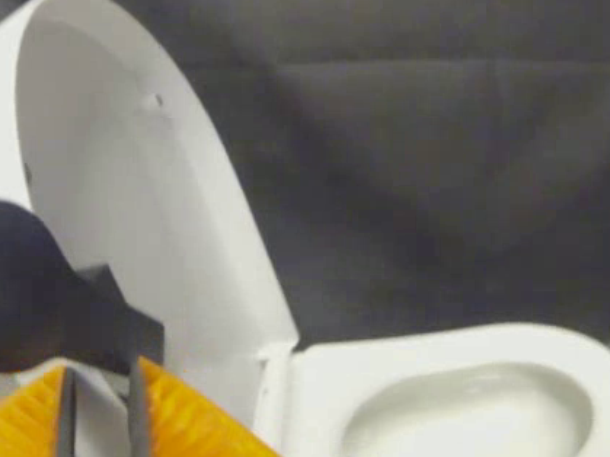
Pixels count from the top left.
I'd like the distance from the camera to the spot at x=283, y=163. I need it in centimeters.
66.8cm
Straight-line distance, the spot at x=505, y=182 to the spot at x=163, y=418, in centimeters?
67.6cm
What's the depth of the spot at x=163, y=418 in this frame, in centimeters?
11.2cm
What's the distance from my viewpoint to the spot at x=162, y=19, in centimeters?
58.2cm
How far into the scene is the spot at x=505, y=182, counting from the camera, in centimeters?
67.9cm
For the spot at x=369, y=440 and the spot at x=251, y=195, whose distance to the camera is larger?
the spot at x=251, y=195
